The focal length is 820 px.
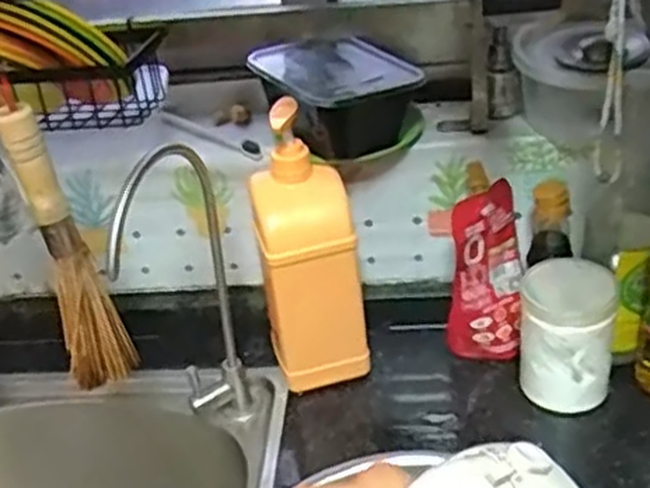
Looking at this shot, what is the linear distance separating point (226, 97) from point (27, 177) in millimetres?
316

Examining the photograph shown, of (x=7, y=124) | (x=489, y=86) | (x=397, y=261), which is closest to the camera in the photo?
(x=7, y=124)

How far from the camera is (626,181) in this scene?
741 mm

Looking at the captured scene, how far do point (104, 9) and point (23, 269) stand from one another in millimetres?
302

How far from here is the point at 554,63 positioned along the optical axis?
73.5cm

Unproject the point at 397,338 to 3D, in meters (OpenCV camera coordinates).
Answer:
(0.076, 0.100, 0.868)

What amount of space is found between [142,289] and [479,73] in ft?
1.398

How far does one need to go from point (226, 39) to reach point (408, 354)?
38.5 cm

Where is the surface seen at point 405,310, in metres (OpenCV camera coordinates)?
(0.086, 0.071, 0.870)

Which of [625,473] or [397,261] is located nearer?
[625,473]

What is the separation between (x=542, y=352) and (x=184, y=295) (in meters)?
0.384

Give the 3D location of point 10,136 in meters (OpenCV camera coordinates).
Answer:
(-0.229, -0.078, 0.589)

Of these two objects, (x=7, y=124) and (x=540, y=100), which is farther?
(x=540, y=100)

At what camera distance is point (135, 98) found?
2.455ft

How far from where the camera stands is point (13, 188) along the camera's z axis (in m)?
0.615

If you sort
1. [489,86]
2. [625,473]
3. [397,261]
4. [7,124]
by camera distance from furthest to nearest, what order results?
[397,261]
[489,86]
[625,473]
[7,124]

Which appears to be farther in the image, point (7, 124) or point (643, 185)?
point (643, 185)

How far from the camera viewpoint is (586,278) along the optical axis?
0.772m

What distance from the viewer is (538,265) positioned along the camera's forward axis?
768 millimetres

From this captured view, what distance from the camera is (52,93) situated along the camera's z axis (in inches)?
27.65

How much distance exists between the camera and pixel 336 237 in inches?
29.13

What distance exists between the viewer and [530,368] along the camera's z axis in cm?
77.6

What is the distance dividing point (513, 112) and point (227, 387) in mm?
393
